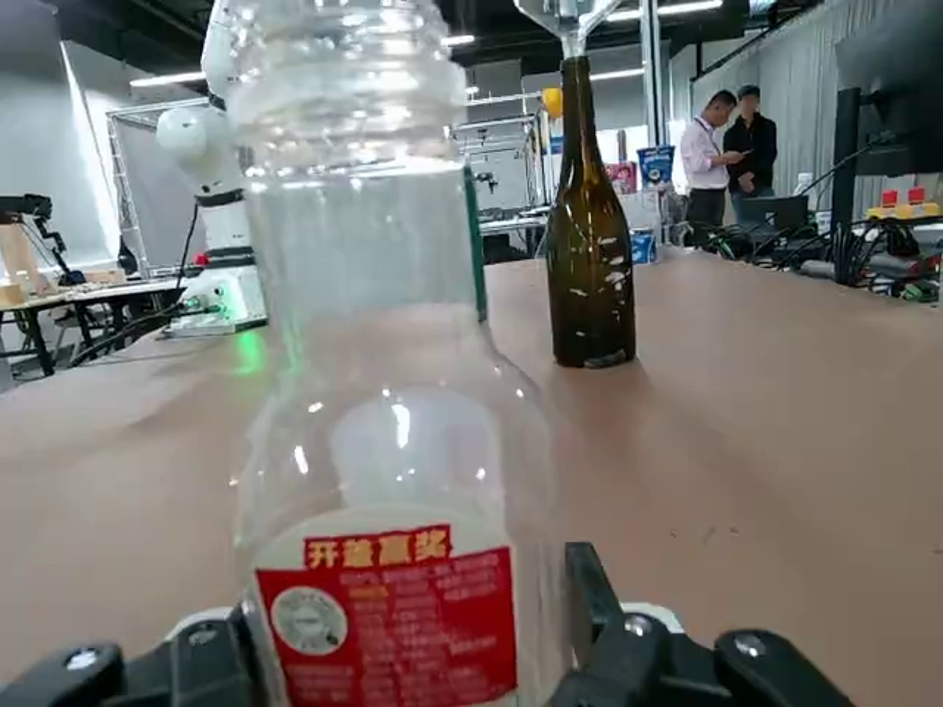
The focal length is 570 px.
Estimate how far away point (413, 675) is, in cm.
9.4
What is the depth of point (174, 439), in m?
0.508
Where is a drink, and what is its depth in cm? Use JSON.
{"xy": [401, 558], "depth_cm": 8.9}
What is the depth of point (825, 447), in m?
0.355
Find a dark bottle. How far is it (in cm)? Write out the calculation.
Position in the image: (591, 243)
Endpoints: (575, 58), (596, 367)
Size in pixels = √((596 − 575)² + (367 − 58)²) = 310 px
True size ≈ 29.0 cm
Depth = focal length × true size ÷ size in pixels = 570 × 29.0 ÷ 310 = 53.3 cm
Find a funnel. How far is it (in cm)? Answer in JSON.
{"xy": [570, 21], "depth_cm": 51.9}
